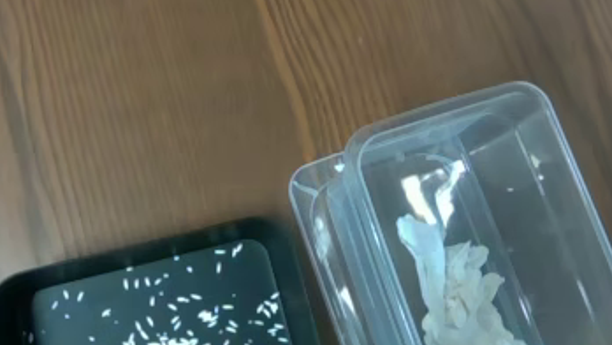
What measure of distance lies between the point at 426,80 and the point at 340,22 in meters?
0.082

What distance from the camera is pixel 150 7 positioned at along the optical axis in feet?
1.383

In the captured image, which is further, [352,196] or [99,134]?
[99,134]

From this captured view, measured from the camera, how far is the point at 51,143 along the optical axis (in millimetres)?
381

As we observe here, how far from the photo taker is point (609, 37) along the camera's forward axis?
52.0cm

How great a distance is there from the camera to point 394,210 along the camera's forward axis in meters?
0.416

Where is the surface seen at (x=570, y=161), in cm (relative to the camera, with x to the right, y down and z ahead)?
(16.0, -0.7, 35.9)

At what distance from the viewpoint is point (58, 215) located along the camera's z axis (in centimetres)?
37.2

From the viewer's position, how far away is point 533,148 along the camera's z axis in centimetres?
37.6

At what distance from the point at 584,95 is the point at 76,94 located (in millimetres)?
410

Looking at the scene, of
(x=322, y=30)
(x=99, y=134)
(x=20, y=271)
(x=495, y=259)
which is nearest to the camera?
(x=20, y=271)

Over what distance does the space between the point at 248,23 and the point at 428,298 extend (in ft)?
0.788

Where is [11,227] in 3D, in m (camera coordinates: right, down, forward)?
(-0.195, 0.037, 0.363)

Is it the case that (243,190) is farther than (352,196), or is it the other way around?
(243,190)

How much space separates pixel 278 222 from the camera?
15.93 inches

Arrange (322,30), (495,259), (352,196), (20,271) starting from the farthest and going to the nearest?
1. (322,30)
2. (495,259)
3. (20,271)
4. (352,196)

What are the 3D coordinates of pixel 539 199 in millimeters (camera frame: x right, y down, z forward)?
(151, 18, 384)

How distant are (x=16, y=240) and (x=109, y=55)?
0.145 meters

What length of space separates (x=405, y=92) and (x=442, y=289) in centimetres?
15.7

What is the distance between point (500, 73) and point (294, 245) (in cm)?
22.9

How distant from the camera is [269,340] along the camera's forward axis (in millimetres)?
384

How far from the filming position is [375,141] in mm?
330
